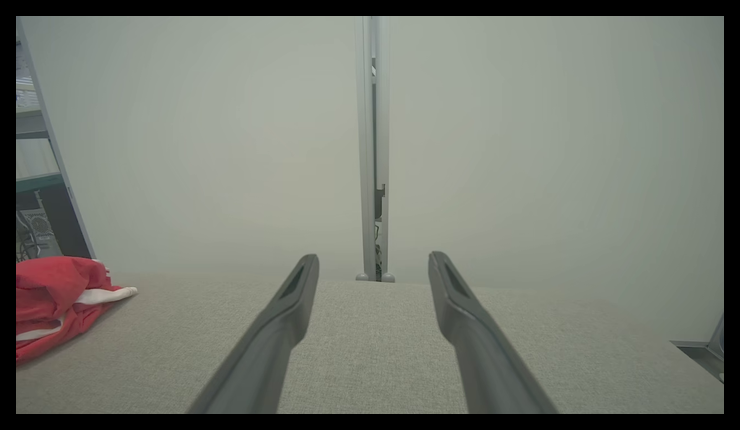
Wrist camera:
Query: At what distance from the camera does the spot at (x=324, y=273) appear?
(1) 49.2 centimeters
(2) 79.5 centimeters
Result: 2
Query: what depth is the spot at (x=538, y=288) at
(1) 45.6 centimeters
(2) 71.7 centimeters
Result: 2
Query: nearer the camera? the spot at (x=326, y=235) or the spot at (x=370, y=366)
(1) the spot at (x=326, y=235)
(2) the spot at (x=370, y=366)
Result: 2
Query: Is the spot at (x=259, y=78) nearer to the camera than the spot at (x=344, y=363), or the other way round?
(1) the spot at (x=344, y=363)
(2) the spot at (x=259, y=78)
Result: 1
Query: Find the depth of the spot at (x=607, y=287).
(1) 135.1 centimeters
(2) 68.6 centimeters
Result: 2
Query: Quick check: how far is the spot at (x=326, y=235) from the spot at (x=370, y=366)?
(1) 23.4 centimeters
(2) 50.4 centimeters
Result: 2
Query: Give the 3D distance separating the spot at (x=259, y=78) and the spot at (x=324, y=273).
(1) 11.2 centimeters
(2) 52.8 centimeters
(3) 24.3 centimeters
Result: 2
